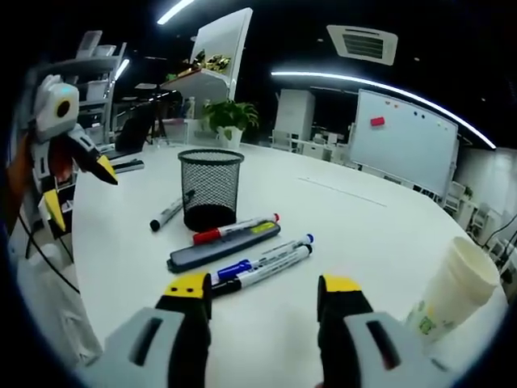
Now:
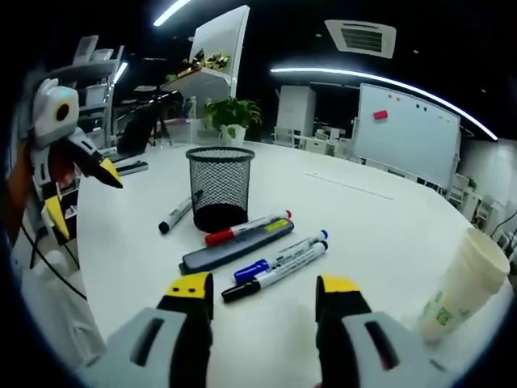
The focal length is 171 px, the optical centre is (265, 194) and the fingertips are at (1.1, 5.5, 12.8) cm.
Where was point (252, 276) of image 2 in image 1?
[234, 275]
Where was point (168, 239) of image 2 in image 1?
[159, 237]
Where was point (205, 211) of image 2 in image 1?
[195, 211]
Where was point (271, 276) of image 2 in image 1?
[252, 275]
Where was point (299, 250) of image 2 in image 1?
[282, 253]
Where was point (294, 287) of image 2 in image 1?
[278, 287]
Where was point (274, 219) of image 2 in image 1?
[261, 221]
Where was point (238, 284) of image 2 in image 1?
[220, 281]
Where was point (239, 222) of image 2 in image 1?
[227, 223]
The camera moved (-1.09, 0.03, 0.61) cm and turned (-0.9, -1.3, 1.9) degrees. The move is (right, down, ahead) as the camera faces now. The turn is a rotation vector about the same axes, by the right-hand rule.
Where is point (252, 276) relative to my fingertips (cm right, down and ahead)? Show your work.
Match in image 1: (234, 275)
Lens distortion: too large to triangulate
Depth ≈ 13.9 cm
Right of the camera ≈ -1.2 cm
Down from the camera ≈ 7.4 cm
Offset = (right, down, depth) − fingertips = (-1.2, 7.4, 13.9) − (1.1, 5.5, 12.8) = (-2.3, 1.9, 1.1) cm
Between the fingers? no
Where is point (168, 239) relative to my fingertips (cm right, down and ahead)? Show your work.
Match in image 1: (159, 237)
Lens distortion: too large to triangulate
Depth ≈ 18.2 cm
Right of the camera ≈ -12.1 cm
Down from the camera ≈ 5.7 cm
Offset = (right, down, depth) − fingertips = (-12.1, 5.7, 18.2) − (1.1, 5.5, 12.8) = (-13.2, 0.2, 5.4) cm
Between the fingers? no
